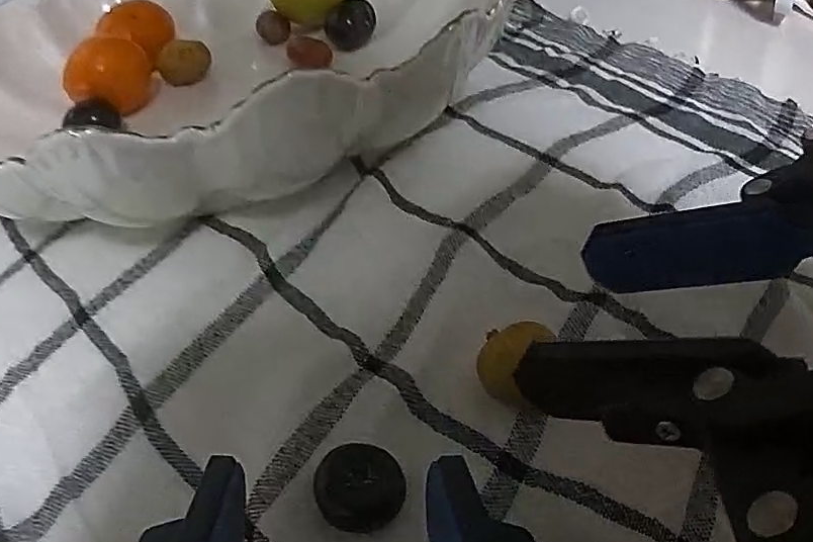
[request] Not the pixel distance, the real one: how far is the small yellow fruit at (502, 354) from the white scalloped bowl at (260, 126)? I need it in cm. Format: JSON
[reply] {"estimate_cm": 8.9}
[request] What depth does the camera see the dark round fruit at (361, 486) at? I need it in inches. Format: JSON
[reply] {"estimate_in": 5.6}
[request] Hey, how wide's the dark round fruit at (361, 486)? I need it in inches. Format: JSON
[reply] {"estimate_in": 0.9}
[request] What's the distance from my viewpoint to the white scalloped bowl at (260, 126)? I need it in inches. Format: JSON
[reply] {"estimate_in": 6.5}
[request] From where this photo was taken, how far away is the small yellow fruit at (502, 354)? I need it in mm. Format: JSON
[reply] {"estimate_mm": 154}
